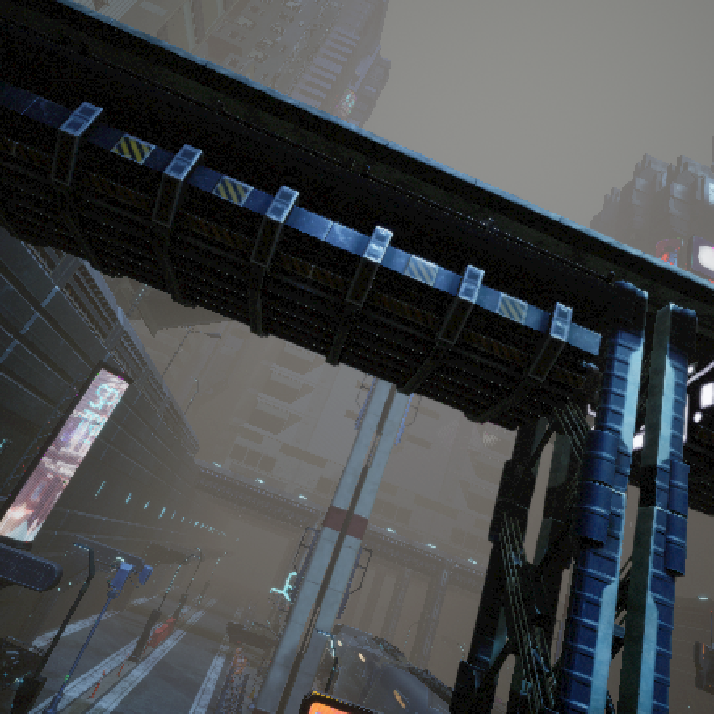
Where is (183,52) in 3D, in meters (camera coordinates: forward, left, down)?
(6.47, 2.18, -3.89)

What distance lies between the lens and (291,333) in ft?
27.3

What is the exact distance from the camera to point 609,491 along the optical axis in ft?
20.0

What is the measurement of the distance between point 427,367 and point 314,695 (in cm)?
887

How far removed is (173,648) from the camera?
37197mm

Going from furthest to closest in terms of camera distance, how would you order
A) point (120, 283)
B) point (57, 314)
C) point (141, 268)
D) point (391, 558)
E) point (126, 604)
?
1. point (391, 558)
2. point (126, 604)
3. point (120, 283)
4. point (57, 314)
5. point (141, 268)

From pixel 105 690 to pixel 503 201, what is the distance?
27.6m

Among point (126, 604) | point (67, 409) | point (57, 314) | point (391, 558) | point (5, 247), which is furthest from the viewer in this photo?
point (391, 558)

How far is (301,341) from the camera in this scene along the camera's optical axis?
8.67m

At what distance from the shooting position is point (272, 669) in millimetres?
25746

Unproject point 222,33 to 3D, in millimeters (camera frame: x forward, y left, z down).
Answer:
(65441, 17254, -42247)

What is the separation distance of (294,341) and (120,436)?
2232 centimetres

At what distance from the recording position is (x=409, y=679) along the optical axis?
22.2 meters

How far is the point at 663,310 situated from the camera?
24.1 feet

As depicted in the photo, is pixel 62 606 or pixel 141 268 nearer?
pixel 141 268

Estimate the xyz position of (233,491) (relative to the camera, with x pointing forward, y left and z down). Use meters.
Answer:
(53.41, 11.68, 12.81)

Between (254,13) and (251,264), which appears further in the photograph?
(254,13)

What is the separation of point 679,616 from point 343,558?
1148 inches

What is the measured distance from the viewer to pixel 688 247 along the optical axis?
55077 mm

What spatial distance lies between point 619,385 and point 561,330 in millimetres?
1060

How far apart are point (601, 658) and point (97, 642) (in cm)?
3417

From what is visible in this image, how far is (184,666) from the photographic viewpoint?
111ft

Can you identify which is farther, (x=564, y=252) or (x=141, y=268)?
(x=141, y=268)
